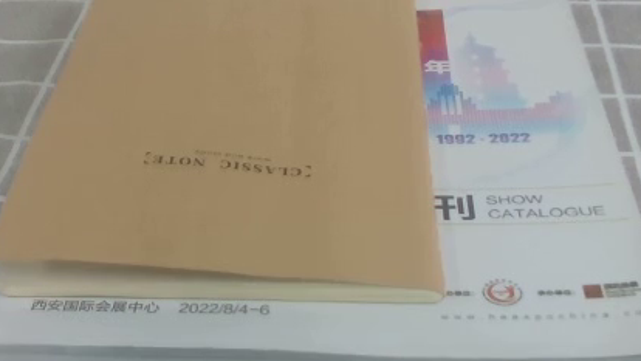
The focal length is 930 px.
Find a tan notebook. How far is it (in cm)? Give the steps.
Location: (233, 129)
Edges: (39, 126), (426, 131)
Size in pixels = √((426 - 39)² + (131 - 126)²) = 387 px
Physical size ≈ 14.2 cm
Distance from the camera = focal length × physical size / size in pixels = 930 × 14.2 / 387 = 34.1 cm
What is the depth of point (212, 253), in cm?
29.5
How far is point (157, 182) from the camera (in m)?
0.319
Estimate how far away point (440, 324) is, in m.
0.283
